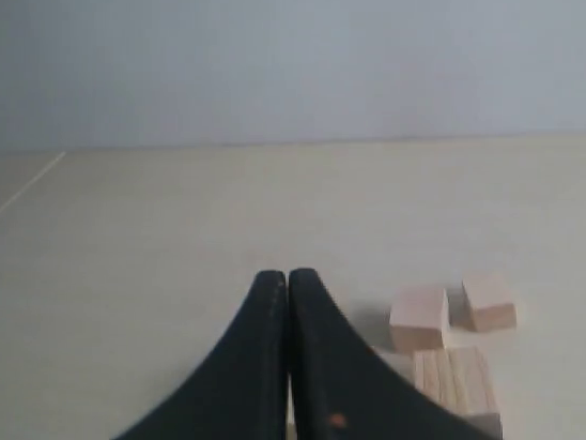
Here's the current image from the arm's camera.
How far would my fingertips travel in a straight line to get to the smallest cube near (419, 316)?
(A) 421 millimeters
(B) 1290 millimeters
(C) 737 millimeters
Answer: (A)
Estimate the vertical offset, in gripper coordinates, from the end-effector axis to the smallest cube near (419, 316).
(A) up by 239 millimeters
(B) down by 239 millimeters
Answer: (B)
